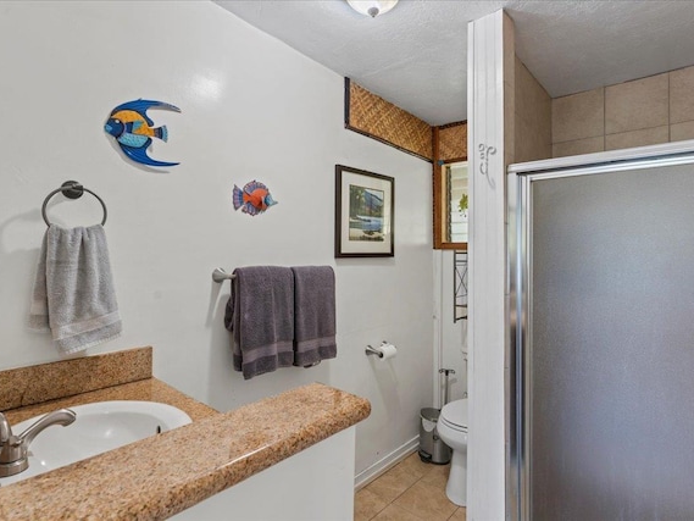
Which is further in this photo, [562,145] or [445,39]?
[562,145]

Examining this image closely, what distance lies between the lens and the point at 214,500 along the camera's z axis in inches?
19.3

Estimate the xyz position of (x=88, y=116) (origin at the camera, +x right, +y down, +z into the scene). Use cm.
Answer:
(-77, -43, 120)

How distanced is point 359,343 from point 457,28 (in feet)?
5.26

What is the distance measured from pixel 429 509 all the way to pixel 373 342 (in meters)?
0.91

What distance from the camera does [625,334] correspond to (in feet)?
4.15

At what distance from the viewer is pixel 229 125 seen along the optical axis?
61.2 inches

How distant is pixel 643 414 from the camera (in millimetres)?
1224

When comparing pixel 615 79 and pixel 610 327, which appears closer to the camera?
pixel 610 327

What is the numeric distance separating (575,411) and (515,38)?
1555 mm

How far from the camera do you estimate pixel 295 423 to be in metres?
0.57

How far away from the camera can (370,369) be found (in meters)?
2.28

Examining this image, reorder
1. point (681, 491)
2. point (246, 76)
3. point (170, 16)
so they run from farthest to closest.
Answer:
point (246, 76) > point (170, 16) > point (681, 491)

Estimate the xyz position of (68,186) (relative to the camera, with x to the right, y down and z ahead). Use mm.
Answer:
(-794, -213, 1154)

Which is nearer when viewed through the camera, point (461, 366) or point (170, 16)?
point (170, 16)

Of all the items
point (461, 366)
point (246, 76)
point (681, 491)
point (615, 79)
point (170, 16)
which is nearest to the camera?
point (681, 491)

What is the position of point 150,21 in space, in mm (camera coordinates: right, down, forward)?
(-650, -794, 1327)

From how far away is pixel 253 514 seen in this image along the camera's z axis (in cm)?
53

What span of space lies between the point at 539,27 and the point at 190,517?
199 cm

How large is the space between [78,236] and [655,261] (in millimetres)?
1739

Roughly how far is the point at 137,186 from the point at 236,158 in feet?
1.31

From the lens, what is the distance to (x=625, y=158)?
1.25m

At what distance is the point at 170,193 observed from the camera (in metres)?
1.38
